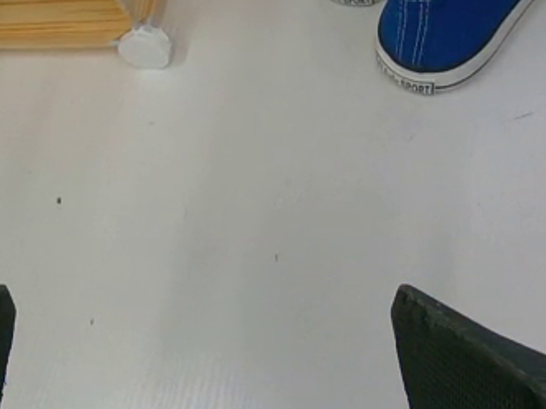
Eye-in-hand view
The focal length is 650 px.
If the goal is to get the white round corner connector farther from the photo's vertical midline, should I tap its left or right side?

Right

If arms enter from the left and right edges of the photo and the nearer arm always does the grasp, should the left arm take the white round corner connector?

Yes

